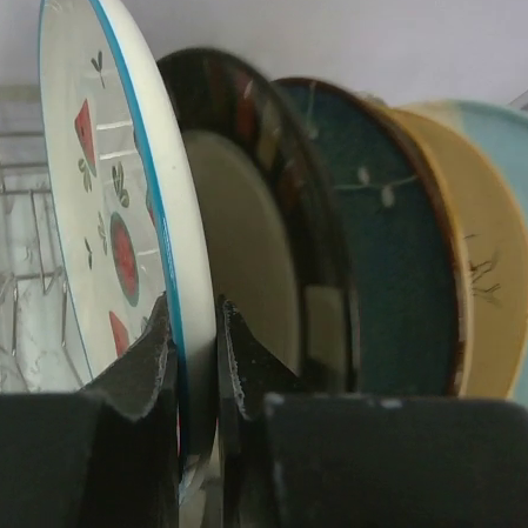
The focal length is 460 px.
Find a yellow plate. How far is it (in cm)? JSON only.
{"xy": [498, 239], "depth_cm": 19.1}
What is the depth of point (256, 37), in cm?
27.5
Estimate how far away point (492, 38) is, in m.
0.34
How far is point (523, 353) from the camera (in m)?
0.18
